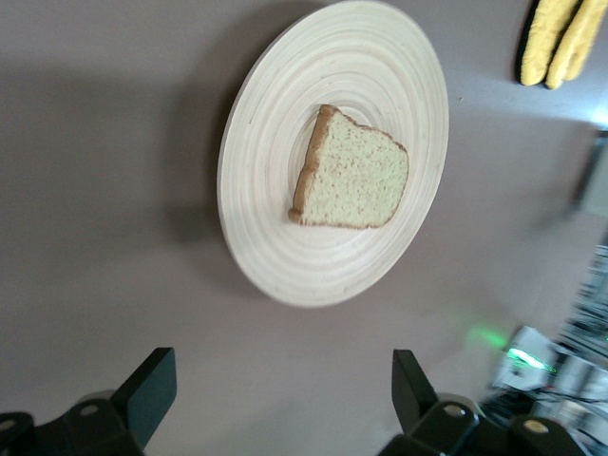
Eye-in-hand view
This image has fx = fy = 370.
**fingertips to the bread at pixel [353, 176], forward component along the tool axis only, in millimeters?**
I'd say 242 millimeters.

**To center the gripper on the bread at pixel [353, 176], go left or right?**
Easy: right.

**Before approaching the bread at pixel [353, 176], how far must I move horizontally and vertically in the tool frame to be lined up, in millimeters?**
Go 60 millimeters right and 101 millimeters up.

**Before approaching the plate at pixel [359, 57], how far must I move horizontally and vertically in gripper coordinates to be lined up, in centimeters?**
Move the gripper 6.1 centimeters right and 21.3 centimeters up.

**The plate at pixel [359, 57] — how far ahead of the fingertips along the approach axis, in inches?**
8.2 inches more.

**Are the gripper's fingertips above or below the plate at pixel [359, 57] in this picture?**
In the picture, the gripper's fingertips are below the plate at pixel [359, 57].

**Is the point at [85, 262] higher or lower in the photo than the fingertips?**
The point at [85, 262] is higher in the photo.

